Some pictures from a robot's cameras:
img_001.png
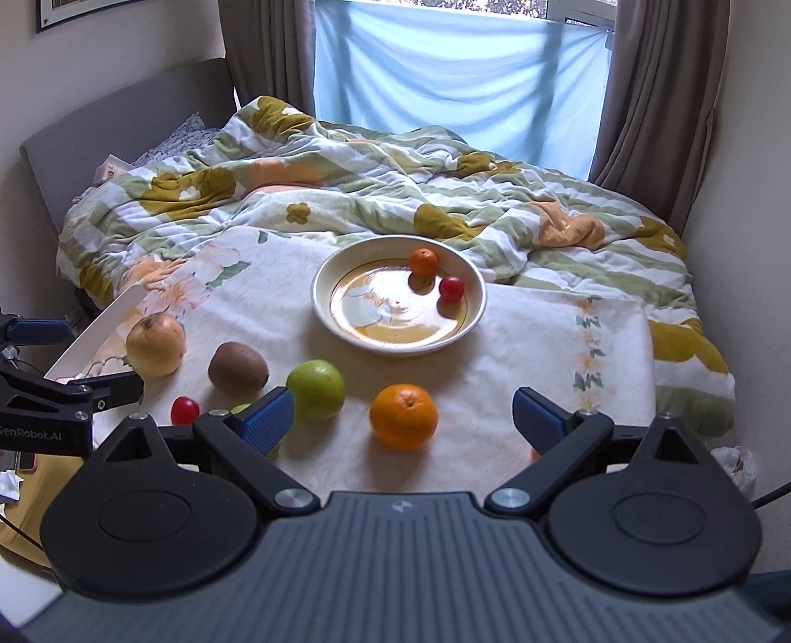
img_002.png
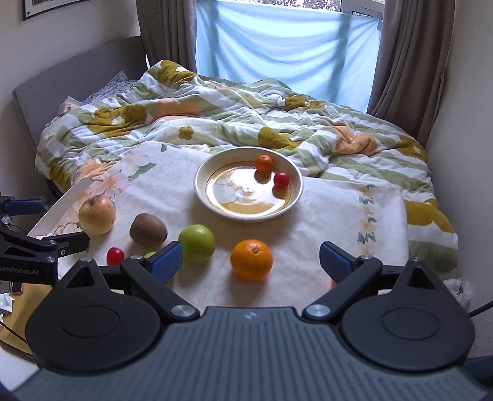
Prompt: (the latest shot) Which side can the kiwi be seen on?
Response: left

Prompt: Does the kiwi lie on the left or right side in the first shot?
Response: left

